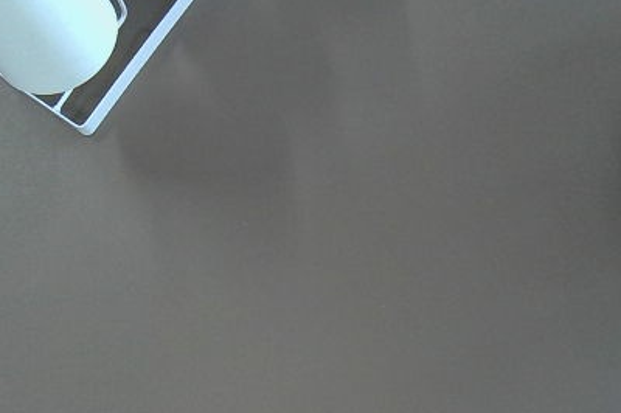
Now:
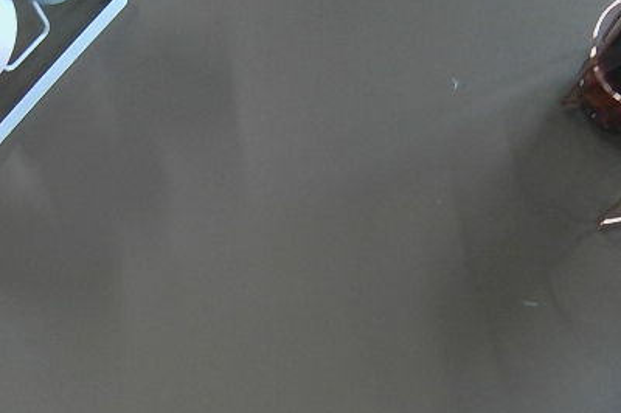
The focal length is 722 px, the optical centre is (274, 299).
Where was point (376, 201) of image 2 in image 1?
[557, 79]
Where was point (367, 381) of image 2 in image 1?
[551, 267]
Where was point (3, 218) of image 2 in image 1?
[170, 114]
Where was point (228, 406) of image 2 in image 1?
[405, 295]
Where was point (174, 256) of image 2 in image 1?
[343, 146]
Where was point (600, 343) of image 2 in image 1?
out of view
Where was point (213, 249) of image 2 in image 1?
[383, 137]
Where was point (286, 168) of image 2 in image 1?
[458, 49]
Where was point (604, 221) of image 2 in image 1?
out of view
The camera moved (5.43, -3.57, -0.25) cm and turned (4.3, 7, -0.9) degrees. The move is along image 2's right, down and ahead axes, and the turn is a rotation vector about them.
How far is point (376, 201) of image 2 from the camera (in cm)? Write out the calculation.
Same point in image 1: (557, 79)
Lens distortion: small
With the camera's turn undone = (557, 79) rotated by (-4.3, -7, 0.9) degrees = (458, 148)
Disparity in x = 458 - 376 = 82 px
Pixels from centre = 458 - 274 = 184 px
Depth = (focal length × move right - pixels from centre × move ahead) / disparity = (722 × 5.43 - 184 × (-0.25)) / 82 = (3920.46 - (-46)) / 82 = 3966.46 / 82 = 48.4 cm
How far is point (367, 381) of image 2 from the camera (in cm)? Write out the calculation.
Same point in image 1: (551, 267)
Lens distortion: small
With the camera's turn undone = (551, 267) rotated by (-4.3, -7, 0.9) degrees = (454, 325)
Disparity in x = 454 - 367 = 87 px
Pixels from centre = 454 - 274 = 180 px
Depth = (focal length × move right - pixels from centre × move ahead) / disparity = (722 × 5.43 - 180 × (-0.25)) / 87 = (3920.46 - (-45)) / 87 = 3965.46 / 87 = 45.6 cm
